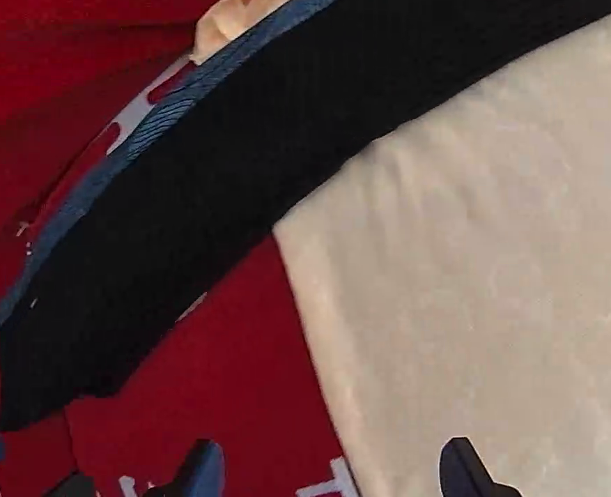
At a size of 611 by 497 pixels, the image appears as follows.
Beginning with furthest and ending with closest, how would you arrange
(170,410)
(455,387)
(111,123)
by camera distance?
1. (111,123)
2. (170,410)
3. (455,387)

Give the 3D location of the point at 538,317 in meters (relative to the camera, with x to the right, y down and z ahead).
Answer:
(0.114, 0.030, 0.187)

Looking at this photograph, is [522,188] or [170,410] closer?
[522,188]

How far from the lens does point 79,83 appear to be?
14.00 inches

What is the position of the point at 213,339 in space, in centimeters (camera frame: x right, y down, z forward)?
(-6.2, 6.0, 28.1)

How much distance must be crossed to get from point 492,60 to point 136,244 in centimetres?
28.3

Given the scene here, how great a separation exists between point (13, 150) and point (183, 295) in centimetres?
29.0

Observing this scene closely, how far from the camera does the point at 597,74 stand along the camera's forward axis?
18.9 cm

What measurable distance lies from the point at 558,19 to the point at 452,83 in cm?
8.2

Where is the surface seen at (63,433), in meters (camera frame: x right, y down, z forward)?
(-0.273, 0.189, 0.390)

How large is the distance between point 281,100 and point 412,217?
0.121m

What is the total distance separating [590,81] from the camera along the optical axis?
0.627 feet

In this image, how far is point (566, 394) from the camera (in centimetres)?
17.4

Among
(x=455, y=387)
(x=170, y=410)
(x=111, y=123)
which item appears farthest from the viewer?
(x=111, y=123)

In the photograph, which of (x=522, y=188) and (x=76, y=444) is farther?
(x=76, y=444)

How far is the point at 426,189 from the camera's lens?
8.90 inches

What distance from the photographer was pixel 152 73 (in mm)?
387

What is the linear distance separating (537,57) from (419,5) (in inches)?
3.20

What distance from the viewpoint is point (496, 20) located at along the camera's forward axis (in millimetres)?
214

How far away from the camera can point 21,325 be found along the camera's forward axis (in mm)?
444

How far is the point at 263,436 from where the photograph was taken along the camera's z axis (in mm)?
248

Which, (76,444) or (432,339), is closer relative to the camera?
(432,339)
